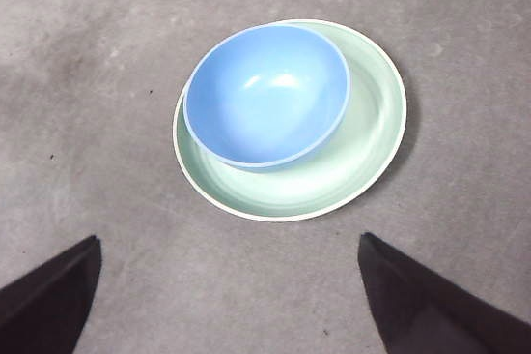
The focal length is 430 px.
the green plate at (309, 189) left/right of gripper = right
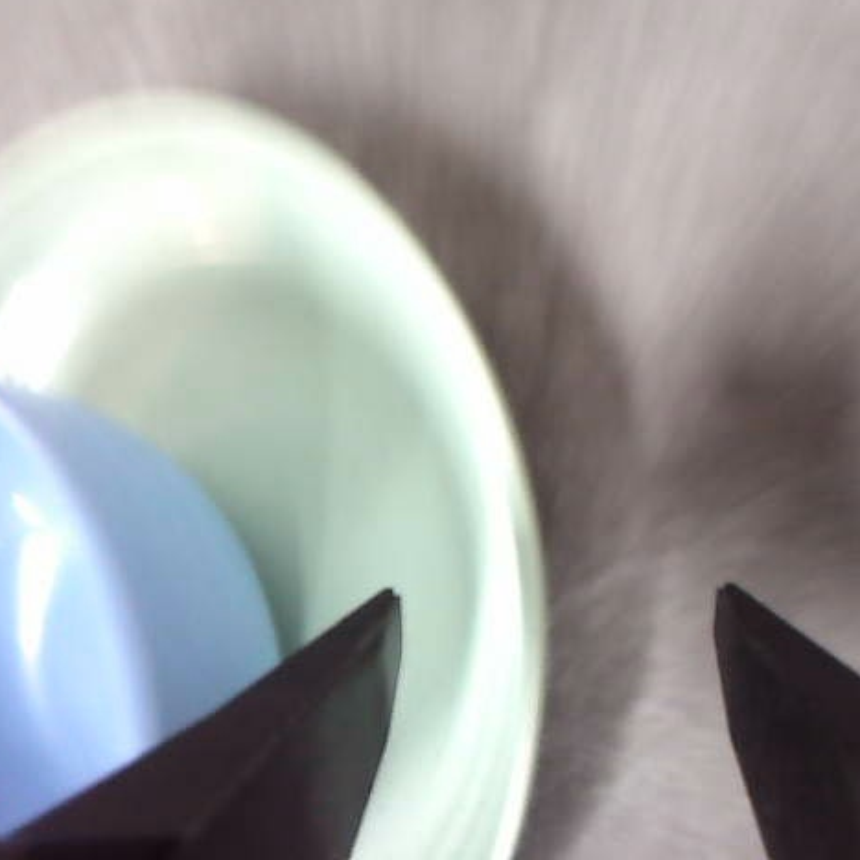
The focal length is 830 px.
the green plate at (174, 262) left/right of gripper = left
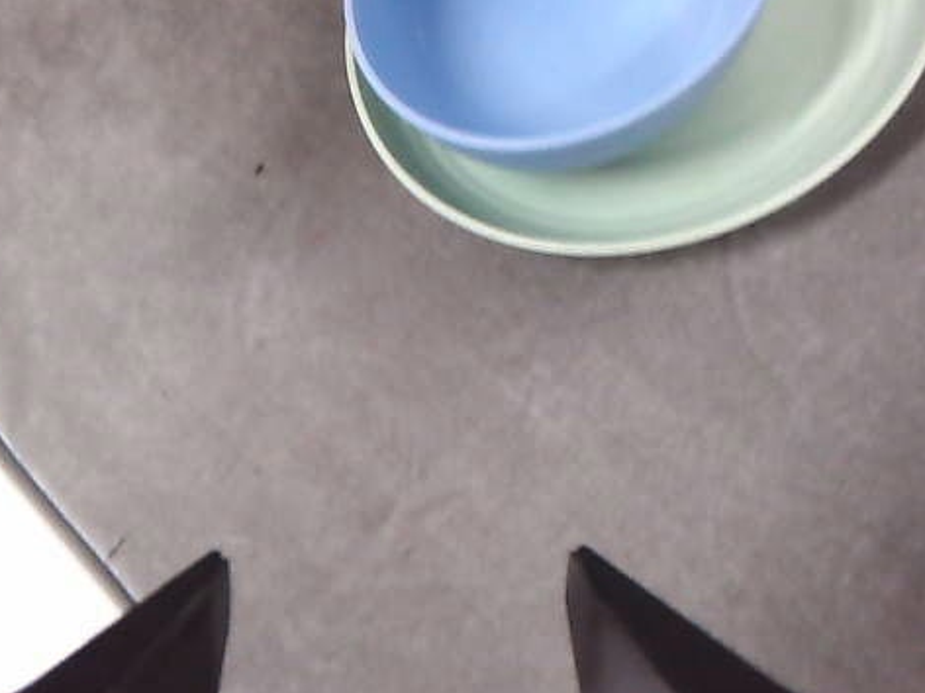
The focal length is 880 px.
the green plate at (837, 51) left/right of gripper = right
